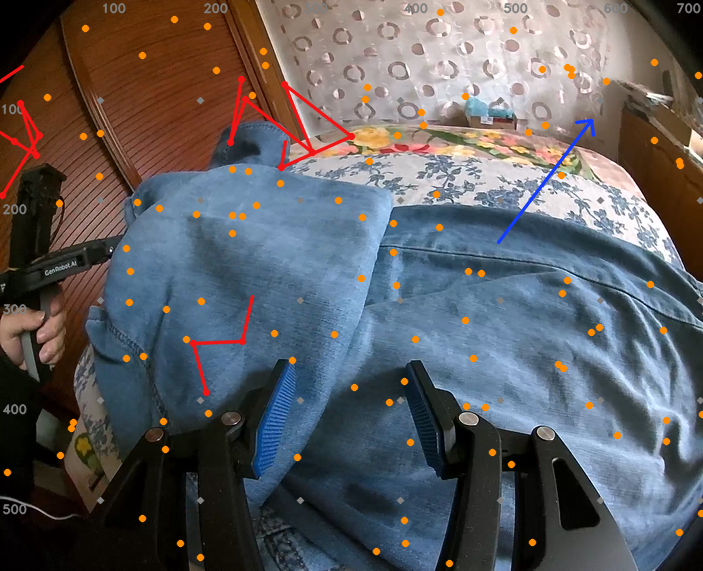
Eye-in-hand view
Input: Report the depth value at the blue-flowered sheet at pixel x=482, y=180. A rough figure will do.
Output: About 233 millimeters.
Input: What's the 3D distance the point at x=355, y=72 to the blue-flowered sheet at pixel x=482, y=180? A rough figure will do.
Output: About 1724 millimeters.
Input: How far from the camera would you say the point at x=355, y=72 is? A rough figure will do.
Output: About 1296 millimeters.
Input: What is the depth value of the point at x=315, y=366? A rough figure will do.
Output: About 125 millimeters.
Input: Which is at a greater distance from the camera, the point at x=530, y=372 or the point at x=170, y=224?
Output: The point at x=170, y=224.
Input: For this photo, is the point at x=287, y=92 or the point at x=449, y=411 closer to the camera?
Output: The point at x=449, y=411.
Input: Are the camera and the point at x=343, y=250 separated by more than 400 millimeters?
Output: No.
